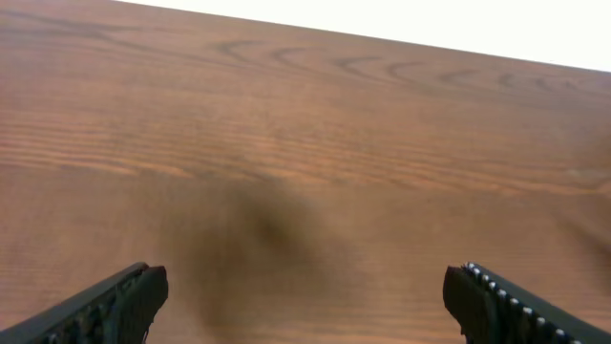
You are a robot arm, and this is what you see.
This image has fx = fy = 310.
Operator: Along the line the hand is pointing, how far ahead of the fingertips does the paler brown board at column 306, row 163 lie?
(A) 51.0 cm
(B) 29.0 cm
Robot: (B) 29.0 cm
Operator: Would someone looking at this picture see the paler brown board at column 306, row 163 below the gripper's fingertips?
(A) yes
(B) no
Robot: (B) no
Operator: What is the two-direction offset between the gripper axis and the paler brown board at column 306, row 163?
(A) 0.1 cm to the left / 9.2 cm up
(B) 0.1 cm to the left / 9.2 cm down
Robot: (B) 0.1 cm to the left / 9.2 cm down
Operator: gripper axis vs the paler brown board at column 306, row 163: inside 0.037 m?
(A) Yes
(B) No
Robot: (B) No
